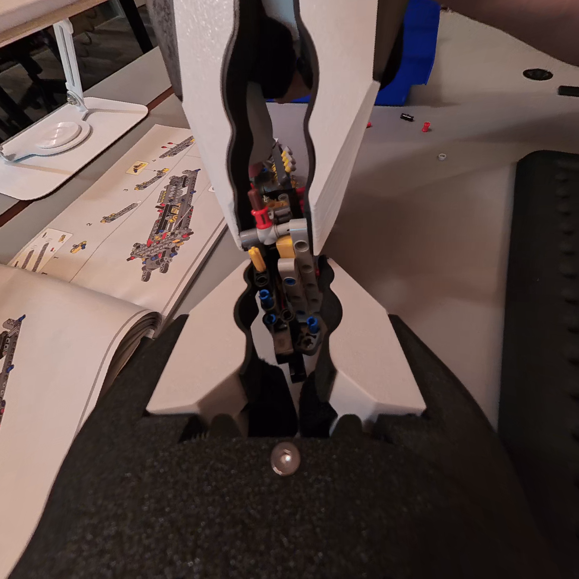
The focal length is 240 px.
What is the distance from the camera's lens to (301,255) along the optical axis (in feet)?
0.380

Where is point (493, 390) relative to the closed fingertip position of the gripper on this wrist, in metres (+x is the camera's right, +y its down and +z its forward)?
(0.132, 0.080, 0.005)

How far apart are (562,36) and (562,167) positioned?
0.328ft

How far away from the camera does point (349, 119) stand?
0.278ft

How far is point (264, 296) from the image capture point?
11.6cm

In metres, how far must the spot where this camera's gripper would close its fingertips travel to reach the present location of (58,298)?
0.192

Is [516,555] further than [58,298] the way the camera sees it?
No

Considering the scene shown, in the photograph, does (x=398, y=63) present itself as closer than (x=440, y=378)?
No

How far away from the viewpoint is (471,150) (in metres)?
0.273

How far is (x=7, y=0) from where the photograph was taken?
21.4 cm

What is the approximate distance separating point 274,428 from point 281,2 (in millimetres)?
213

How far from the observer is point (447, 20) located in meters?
0.458

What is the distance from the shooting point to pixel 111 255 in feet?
0.773

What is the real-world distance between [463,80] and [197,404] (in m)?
0.511

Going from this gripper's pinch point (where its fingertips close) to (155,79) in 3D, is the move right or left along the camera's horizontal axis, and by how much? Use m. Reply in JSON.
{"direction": "left", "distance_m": 0.241}

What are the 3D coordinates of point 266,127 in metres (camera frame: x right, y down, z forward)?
(-0.013, -0.087, 0.131)

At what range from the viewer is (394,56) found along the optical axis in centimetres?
10.0

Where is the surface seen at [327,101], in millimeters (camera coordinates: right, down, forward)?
(13, -65, 84)

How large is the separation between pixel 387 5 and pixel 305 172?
8.28 inches

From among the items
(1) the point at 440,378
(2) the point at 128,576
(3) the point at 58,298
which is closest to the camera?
(2) the point at 128,576

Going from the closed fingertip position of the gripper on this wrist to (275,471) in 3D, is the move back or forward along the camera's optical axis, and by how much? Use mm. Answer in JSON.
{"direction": "back", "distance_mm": 105}

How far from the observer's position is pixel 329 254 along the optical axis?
0.221m

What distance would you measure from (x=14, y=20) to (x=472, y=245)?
18.22 inches

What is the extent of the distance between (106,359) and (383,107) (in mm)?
422

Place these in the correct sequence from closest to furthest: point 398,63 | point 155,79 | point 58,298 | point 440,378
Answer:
point 440,378 → point 398,63 → point 58,298 → point 155,79

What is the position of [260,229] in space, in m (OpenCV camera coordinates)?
(-0.013, -0.026, 0.107)

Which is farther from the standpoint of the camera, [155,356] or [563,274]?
[563,274]
